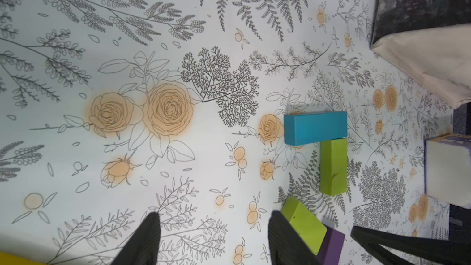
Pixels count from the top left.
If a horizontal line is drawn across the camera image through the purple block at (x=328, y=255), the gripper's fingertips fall above it.
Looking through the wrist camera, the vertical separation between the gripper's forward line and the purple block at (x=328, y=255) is 16 centimetres down.
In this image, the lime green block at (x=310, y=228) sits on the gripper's right.
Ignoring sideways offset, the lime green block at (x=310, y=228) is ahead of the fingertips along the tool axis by 8 centimetres.
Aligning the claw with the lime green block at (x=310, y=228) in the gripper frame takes 10 centimetres right and 12 centimetres down.
